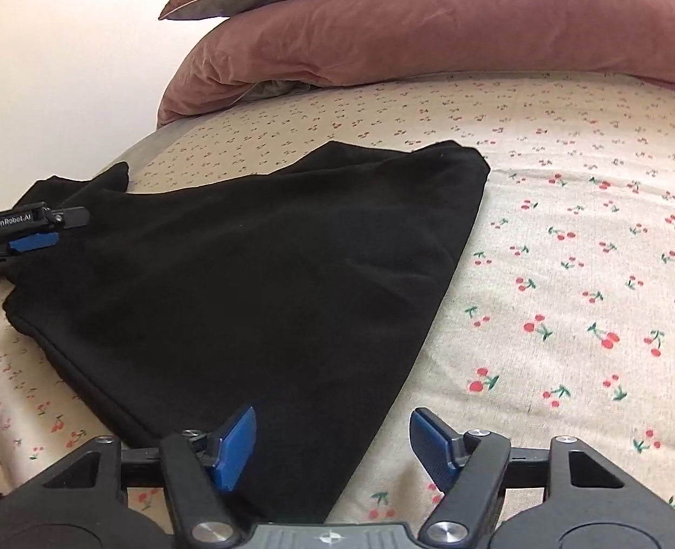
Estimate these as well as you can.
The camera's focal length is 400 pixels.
### How far does the bed seen at (598,239) lie from the point of view of this shot, in mm? A rough figure will do.
208mm

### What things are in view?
Black garment, cherry-print sheet, pink bedding, robot grippers

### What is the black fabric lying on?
The black fabric is lying on the cherry-print sheet.

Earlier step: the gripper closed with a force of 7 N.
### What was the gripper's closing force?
The gripper closed with a force of 7 N.

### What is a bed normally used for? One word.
Sleeping

